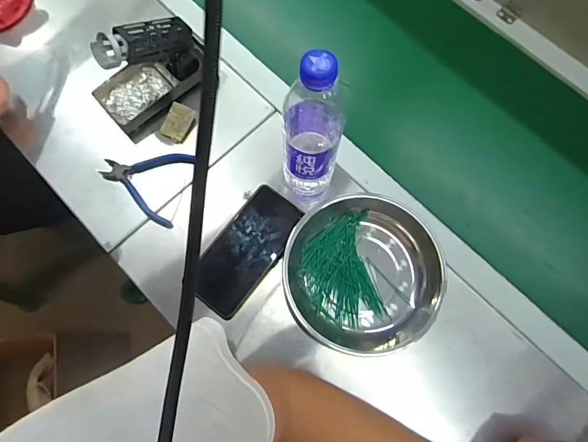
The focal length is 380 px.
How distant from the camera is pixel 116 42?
0.441 metres

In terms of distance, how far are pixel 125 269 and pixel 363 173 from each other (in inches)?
13.35

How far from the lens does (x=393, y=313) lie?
0.476 meters

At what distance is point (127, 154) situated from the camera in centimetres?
54.5

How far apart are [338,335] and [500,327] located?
208mm

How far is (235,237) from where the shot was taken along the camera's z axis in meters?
0.486

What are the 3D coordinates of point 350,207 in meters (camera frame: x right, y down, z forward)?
(0.075, -0.018, 0.508)

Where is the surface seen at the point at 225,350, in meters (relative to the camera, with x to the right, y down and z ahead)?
(-0.058, 0.109, 0.325)

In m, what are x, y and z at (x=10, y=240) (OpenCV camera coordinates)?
(-0.868, 0.060, 1.178)

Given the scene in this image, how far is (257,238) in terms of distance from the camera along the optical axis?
488 mm

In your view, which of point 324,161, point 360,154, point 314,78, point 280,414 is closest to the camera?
point 314,78

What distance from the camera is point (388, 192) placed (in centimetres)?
51.7

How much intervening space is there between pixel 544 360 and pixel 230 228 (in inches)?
16.45

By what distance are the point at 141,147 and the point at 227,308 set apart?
269mm

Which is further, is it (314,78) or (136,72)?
(136,72)

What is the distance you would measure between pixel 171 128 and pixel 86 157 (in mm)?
119

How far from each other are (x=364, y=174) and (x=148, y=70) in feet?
1.134

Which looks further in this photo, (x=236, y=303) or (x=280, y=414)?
(x=236, y=303)

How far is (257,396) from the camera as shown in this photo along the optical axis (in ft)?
1.028

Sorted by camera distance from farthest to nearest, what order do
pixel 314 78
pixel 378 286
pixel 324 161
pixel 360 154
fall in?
pixel 360 154, pixel 378 286, pixel 324 161, pixel 314 78

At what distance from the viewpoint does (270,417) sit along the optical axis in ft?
1.028

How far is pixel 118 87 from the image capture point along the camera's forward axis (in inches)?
21.37

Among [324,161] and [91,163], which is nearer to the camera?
[324,161]
